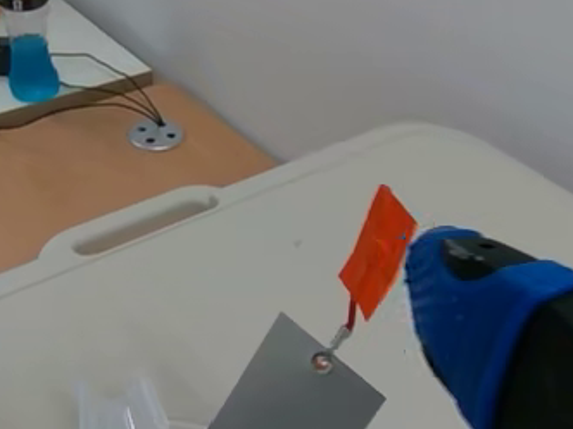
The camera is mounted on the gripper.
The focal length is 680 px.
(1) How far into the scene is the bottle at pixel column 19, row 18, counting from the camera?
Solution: Approximately 0.86 meters
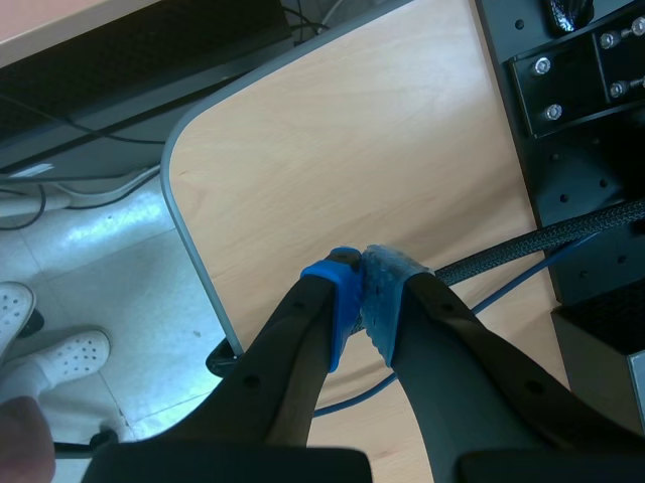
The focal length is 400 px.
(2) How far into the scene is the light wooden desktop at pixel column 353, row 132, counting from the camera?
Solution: Approximately 0.27 meters
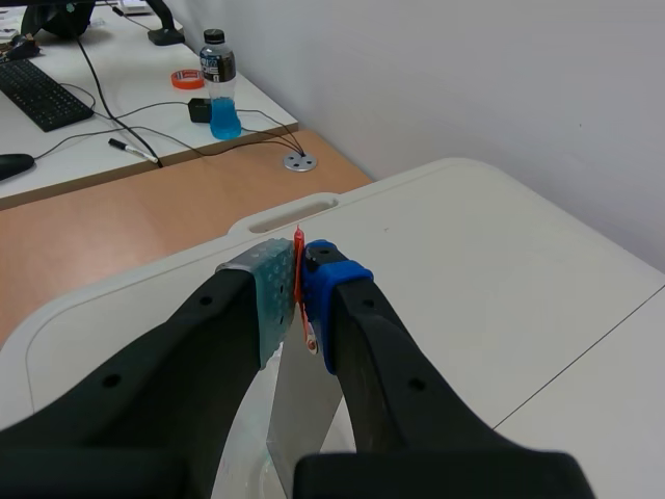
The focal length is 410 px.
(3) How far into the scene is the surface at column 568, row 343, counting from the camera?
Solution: Approximately 0.34 meters
